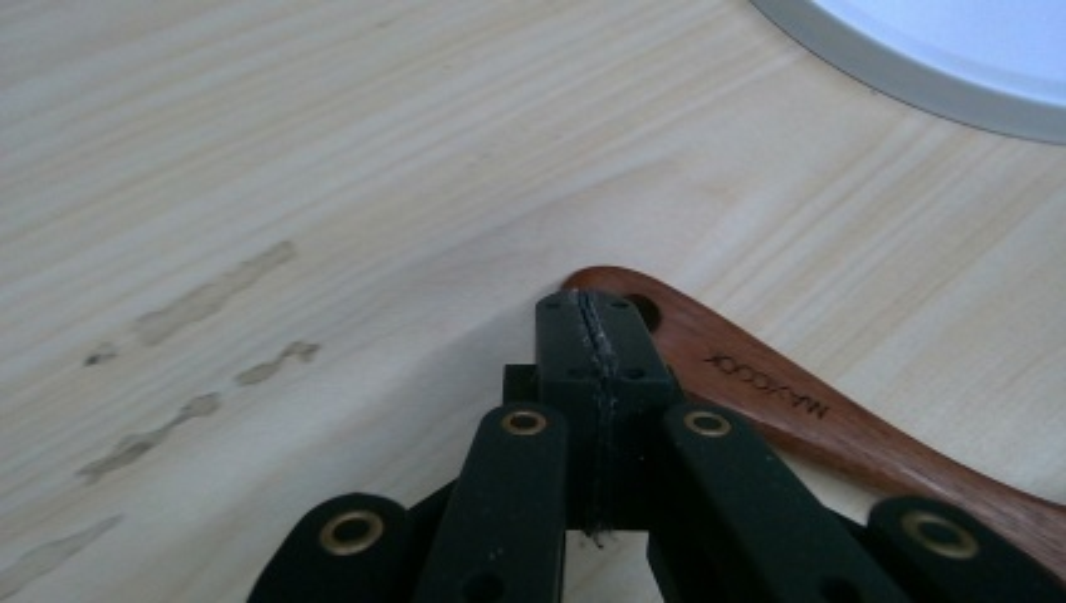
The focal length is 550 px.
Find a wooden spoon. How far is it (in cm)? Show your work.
Location: (735, 373)
Opposite edges: (801, 456), (836, 392)
Size in the image = √((836 − 801)² + (456 − 392)²) = 73 px
Actual size ≈ 1.5 cm
Distance from the camera = focal length × actual size / size in the image = 550 × 1.5 / 73 = 11.3 cm
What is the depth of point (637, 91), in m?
0.156
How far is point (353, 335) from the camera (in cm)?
12.3
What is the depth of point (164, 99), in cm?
15.0
